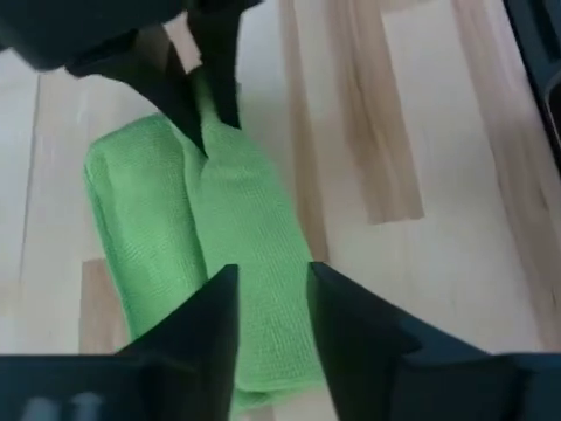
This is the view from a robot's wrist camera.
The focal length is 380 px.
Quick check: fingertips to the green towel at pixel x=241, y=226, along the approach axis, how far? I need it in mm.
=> 69 millimeters
